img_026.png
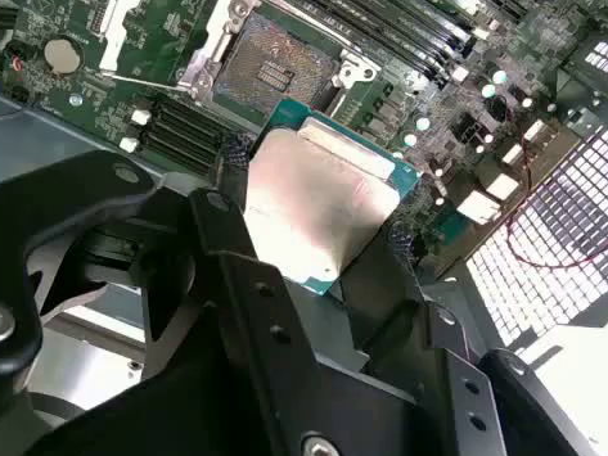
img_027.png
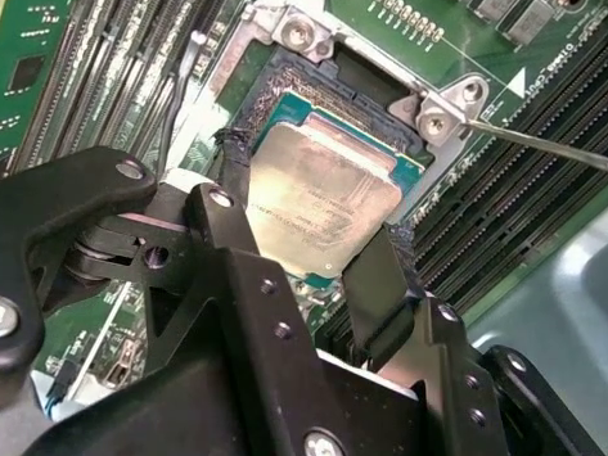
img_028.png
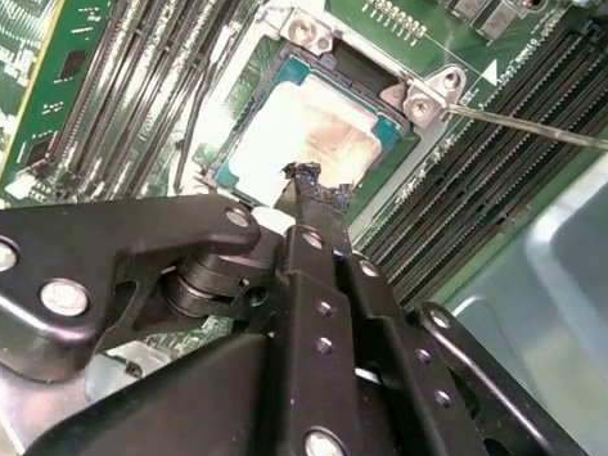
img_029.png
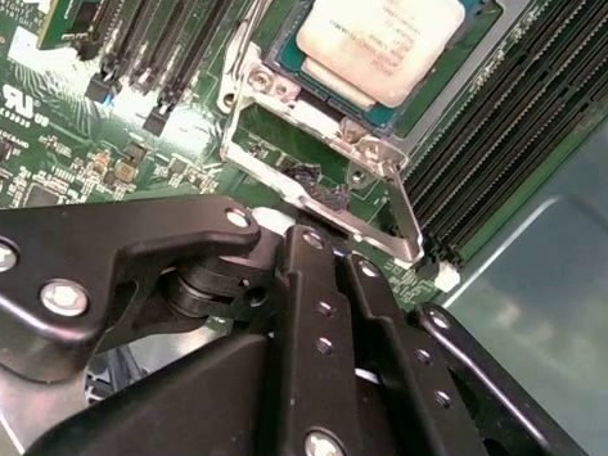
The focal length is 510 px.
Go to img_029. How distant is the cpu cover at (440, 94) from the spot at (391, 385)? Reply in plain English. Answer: Somewhere around 12 cm.
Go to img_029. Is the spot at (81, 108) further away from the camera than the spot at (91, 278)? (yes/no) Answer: Yes.
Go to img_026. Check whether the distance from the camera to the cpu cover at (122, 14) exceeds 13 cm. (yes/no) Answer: Yes.
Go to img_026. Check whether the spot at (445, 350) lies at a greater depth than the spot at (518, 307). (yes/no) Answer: No.
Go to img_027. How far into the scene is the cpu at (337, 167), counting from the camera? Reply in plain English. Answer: It's 14 cm away.
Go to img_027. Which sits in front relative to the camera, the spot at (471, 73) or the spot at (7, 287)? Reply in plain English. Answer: The spot at (7, 287), it seems.
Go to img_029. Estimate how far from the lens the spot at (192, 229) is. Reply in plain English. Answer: 10 cm, roughly.
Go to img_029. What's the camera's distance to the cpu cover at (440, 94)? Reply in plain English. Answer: I'd estimate 18 cm.
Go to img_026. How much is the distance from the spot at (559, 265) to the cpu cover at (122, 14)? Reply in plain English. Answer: I get 25 cm.
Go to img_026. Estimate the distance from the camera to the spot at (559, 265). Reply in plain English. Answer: About 28 cm.
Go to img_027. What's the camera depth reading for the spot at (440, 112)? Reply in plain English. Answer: Roughly 15 cm.
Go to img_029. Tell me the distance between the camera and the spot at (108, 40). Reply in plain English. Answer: The depth is 16 cm.
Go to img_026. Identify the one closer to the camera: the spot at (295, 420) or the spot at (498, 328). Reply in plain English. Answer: The spot at (295, 420) is closest.
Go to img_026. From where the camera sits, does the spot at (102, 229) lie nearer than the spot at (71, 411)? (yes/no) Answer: Yes.
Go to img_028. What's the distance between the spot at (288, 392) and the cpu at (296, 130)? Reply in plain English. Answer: ~12 cm
